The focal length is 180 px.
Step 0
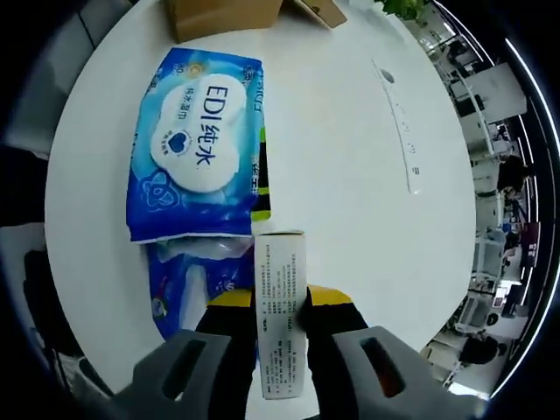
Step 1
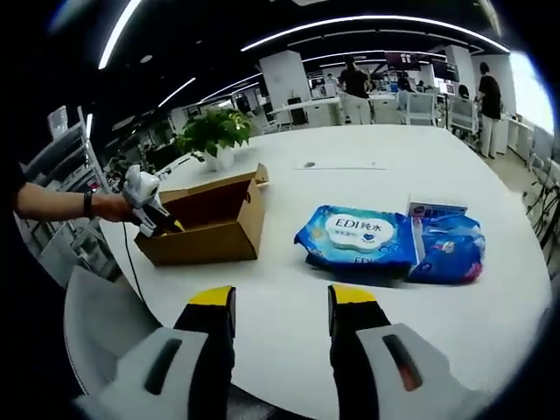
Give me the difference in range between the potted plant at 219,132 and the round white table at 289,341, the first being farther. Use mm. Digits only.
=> 523
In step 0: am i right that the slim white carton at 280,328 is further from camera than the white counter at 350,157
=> no
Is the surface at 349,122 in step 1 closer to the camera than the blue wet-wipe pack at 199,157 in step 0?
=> no
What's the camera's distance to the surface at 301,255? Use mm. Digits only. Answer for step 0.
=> 95
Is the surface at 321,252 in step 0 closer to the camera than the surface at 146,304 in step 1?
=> yes
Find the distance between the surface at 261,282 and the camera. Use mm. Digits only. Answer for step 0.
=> 92
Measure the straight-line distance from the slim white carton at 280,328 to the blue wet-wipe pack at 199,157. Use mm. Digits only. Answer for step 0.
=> 125
